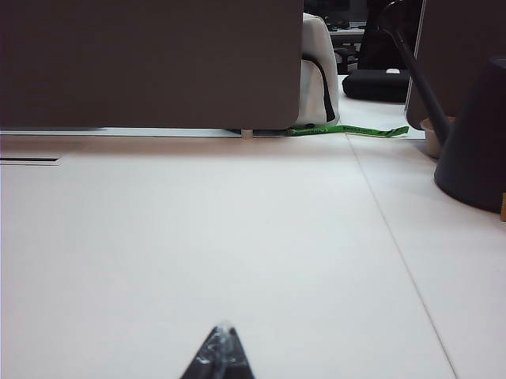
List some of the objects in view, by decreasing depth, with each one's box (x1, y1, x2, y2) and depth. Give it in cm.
- black case: [342, 69, 410, 103]; 100.7 cm
- green lanyard: [285, 125, 409, 137]; 75.6 cm
- white bag: [295, 13, 339, 126]; 75.0 cm
- black cone-shaped container: [435, 58, 506, 212]; 46.9 cm

